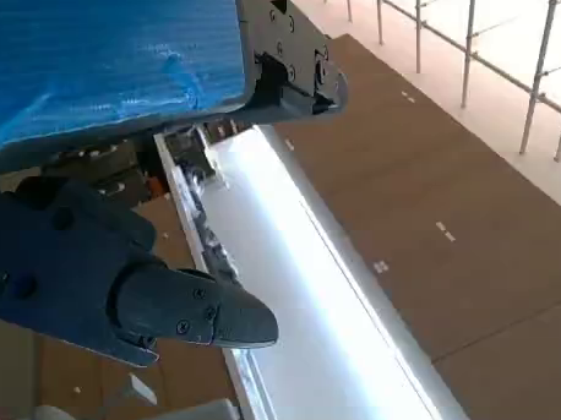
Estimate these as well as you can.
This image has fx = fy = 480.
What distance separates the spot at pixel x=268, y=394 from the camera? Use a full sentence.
In this image, the depth of the spot at pixel x=268, y=394 is roughly 2.08 m.
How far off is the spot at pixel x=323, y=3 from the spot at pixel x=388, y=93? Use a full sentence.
The spot at pixel x=323, y=3 lies at a distance from the spot at pixel x=388, y=93 of about 1.65 m.
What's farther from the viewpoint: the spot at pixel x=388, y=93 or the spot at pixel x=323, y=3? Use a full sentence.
Ranking the spot at pixel x=388, y=93 and the spot at pixel x=323, y=3 by depth, the farther comes out as the spot at pixel x=323, y=3.
